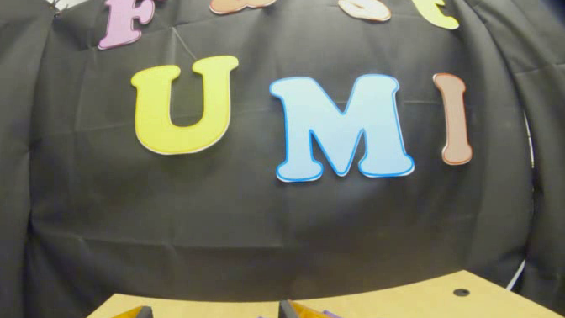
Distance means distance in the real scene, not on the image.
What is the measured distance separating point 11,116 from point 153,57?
681mm

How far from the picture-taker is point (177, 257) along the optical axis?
0.705 meters

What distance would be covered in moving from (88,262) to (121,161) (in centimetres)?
42.5

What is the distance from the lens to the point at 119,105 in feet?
2.562

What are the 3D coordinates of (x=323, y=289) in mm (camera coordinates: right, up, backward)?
(145, -435, -722)

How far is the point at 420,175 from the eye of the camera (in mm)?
776

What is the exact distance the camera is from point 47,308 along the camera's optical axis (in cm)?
62.0

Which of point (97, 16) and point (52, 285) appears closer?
point (52, 285)

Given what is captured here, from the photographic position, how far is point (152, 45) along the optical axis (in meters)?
0.828

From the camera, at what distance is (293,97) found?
30.94 inches

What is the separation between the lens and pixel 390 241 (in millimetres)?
746

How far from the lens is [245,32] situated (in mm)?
845

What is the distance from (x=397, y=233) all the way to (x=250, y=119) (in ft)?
1.926

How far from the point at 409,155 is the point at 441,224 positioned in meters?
0.287

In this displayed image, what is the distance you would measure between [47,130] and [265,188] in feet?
2.865

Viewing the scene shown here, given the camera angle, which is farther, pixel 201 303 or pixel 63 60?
pixel 63 60

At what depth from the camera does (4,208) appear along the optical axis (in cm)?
58.8

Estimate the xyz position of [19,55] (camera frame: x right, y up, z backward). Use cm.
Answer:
(-110.5, 60.6, -68.5)

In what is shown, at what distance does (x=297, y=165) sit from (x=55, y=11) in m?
1.555

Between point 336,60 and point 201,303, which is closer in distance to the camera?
point 201,303

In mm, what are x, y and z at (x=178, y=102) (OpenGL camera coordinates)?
(-318, 212, -790)
